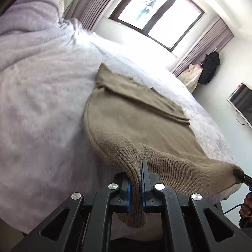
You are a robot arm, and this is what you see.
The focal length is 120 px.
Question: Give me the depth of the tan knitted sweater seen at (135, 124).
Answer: approx. 299 millimetres

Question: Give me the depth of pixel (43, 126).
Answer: approx. 168 millimetres

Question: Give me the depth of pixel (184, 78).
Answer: approx. 1840 millimetres

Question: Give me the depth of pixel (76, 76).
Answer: approx. 327 millimetres

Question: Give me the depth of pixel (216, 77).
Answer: approx. 1553 millimetres

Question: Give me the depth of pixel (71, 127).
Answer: approx. 195 millimetres

